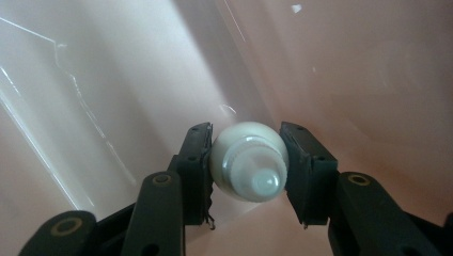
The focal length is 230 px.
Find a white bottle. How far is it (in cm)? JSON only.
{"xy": [249, 153], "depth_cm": 7.9}
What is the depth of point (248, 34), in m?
0.150
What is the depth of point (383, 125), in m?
0.171
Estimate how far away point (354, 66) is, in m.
0.163
